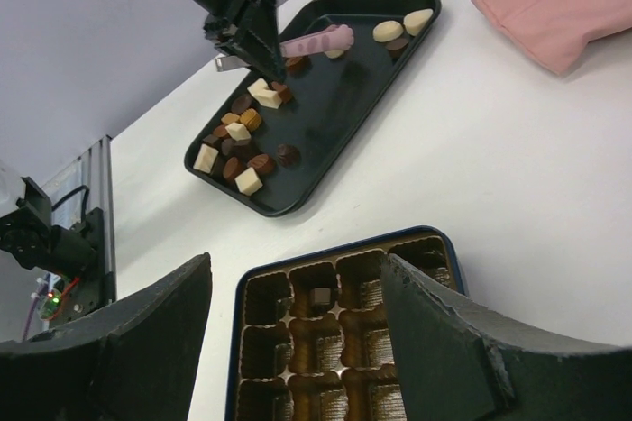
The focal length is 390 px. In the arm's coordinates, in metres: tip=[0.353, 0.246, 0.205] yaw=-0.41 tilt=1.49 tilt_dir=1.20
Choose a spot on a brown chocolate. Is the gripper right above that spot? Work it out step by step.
Brown chocolate: at (262, 162)
Where the gripper would land: (412, 369)
Offset right in the picture ≈ -0.138 m
Offset up in the picture ≈ 0.254 m
Picture right, in the arm's axes = (cos(yaw), sin(yaw)) = (cos(-0.41), sin(-0.41)) = (0.917, -0.399)
Picture up, in the arm's axes = (-sin(yaw), cos(yaw)) = (0.399, 0.917)
Move = offset right × picture right + offset up × picture up = -0.138 × (0.917, -0.399) + 0.254 × (0.399, 0.917) = (-0.025, 0.288) m
Target = tip + move = (0.353, 0.246) + (-0.025, 0.288) = (0.328, 0.534) m
Length of the move = √((-0.025)² + 0.288²) = 0.289 m
Lined up (within 0.02 m)? 0.289 ≥ 0.02, so no
